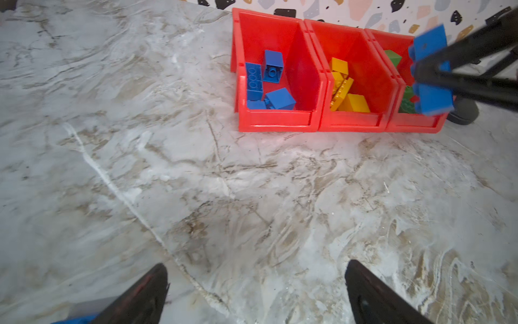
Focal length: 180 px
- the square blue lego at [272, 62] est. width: 39 mm
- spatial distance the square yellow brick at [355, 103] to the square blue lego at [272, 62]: 155 mm
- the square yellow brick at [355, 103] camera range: 306 mm
